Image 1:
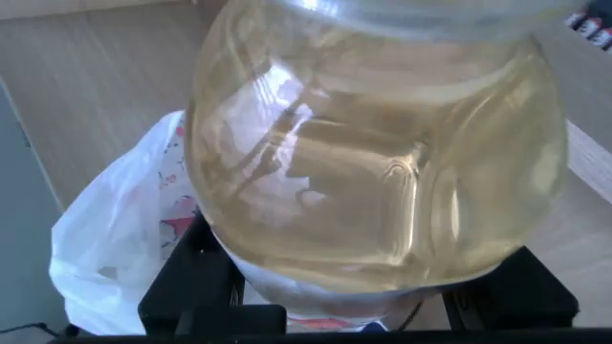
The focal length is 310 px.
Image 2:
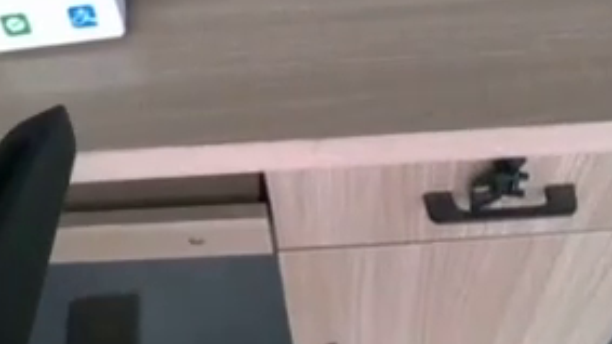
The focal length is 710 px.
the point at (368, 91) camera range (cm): 46
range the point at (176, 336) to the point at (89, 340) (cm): 14
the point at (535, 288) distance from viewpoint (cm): 65
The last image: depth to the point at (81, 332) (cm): 114
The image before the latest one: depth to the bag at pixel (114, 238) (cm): 27
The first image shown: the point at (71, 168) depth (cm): 38
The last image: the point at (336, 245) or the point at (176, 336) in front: point at (336, 245)
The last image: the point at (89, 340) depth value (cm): 113
